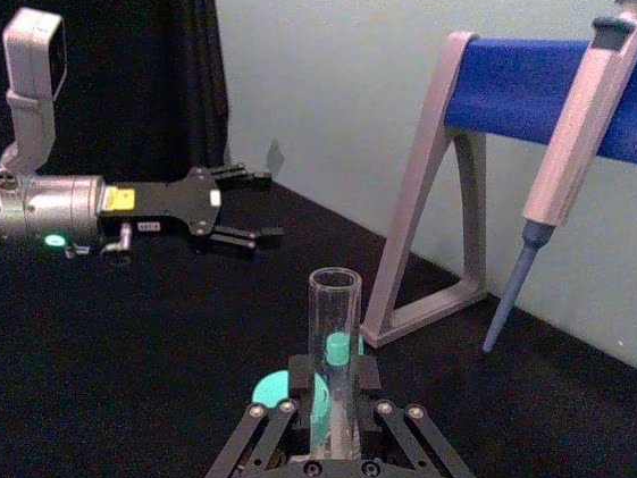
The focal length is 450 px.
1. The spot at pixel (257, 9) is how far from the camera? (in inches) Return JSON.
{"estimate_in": 30.3}
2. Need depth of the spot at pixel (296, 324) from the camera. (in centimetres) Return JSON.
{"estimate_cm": 44.7}
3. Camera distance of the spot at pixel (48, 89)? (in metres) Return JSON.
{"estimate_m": 0.271}
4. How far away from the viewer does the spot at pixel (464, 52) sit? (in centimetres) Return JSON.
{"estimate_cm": 34.4}
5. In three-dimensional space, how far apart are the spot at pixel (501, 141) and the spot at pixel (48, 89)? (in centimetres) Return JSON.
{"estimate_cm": 40.1}
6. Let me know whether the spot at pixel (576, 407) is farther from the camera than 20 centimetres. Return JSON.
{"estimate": true}
